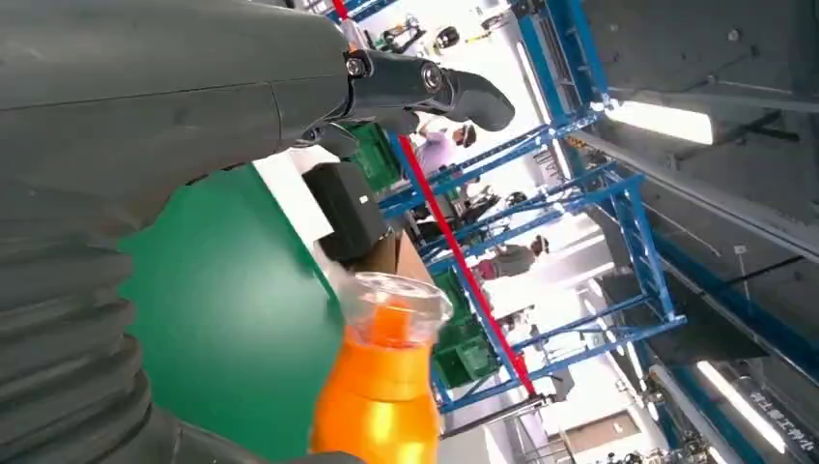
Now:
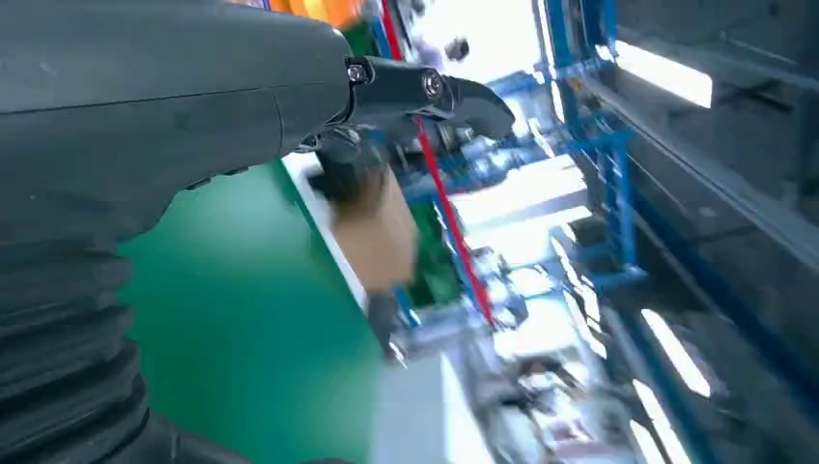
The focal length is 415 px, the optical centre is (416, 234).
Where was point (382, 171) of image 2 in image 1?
[398, 237]
